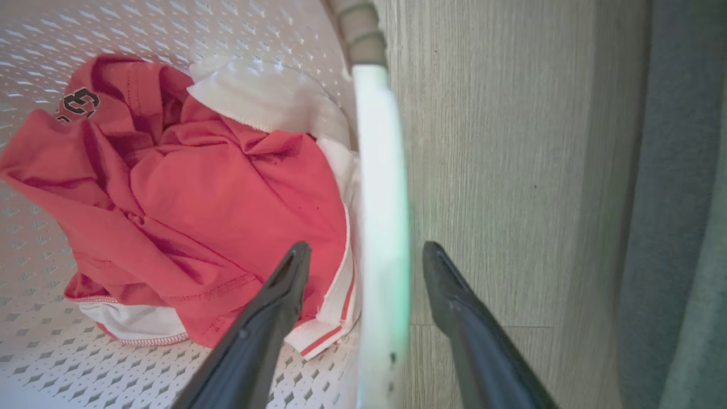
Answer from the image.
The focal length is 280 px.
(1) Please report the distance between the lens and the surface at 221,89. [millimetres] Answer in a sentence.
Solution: From the lens, the surface at 221,89 is about 165 millimetres away.
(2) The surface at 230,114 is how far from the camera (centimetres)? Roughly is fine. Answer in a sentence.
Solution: Relative to the camera, the surface at 230,114 sits at a depth of 18 centimetres.
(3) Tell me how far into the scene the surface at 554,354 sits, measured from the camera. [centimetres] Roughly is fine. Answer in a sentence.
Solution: From where the picture was taken, the surface at 554,354 is about 22 centimetres away.
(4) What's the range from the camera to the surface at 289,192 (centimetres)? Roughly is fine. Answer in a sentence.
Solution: The camera is separated from the surface at 289,192 by 18 centimetres.
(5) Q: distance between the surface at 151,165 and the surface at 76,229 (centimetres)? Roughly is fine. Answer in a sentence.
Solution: The straight-line distance between the surface at 151,165 and the surface at 76,229 is 6 centimetres.
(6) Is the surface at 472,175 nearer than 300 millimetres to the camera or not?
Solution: yes
